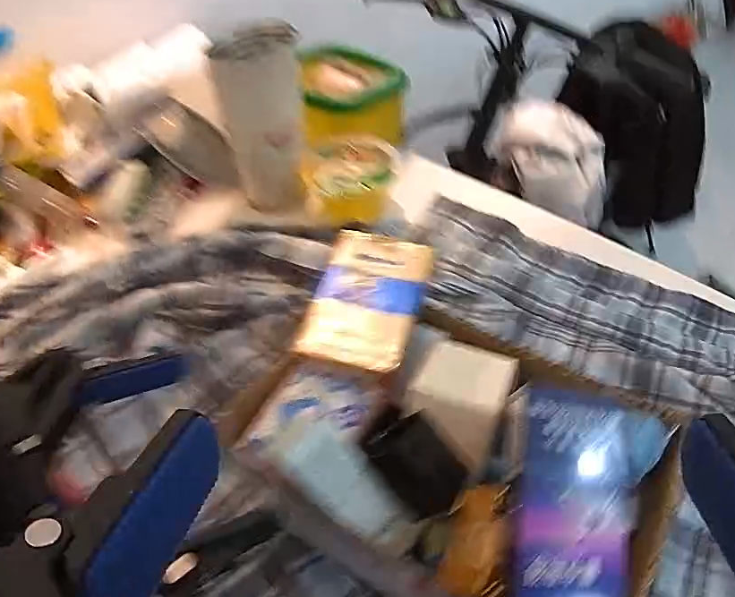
[request] So how much further back is the surface at (239, 239) than the surface at (436, 364), then? (Unit: cm) Return JSON.
[reply] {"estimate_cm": 19.8}
[request] between the surface at (706, 470) and the surface at (611, 319) which is further from camera
Return JSON.
[reply] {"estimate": "surface at (611, 319)"}
[request] In this image, which is closer: the surface at (362, 367) or the surface at (718, 277)? Return JSON.
[reply] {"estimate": "surface at (362, 367)"}
